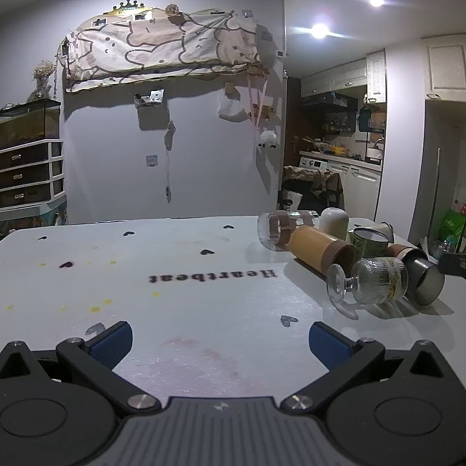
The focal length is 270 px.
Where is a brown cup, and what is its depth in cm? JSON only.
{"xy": [319, 250], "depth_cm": 42.0}
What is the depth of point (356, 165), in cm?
204.5
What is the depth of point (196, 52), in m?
0.94
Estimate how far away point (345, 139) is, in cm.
267.2
